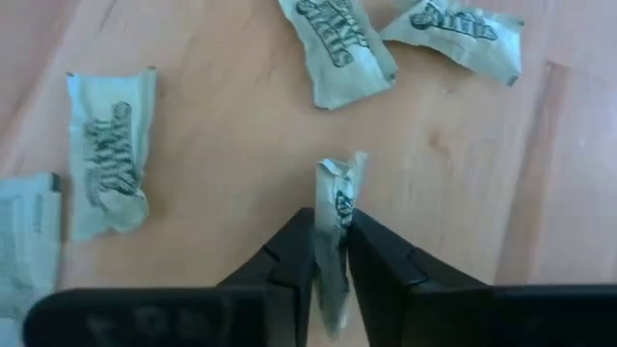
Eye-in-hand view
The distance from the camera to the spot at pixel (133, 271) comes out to four inches.
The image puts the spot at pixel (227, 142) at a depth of four inches.
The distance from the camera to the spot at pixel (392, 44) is five inches.
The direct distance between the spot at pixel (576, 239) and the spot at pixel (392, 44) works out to four inches.
